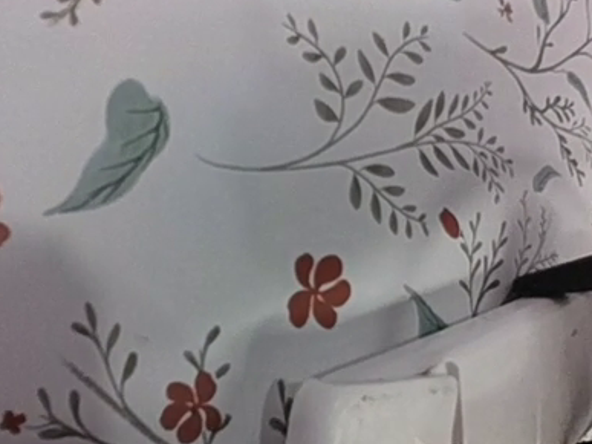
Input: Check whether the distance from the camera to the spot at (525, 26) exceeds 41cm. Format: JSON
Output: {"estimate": false}
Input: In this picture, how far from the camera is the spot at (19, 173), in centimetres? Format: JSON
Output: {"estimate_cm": 8}
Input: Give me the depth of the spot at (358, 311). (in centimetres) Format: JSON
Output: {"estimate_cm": 11}
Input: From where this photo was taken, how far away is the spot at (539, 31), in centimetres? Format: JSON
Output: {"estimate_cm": 19}
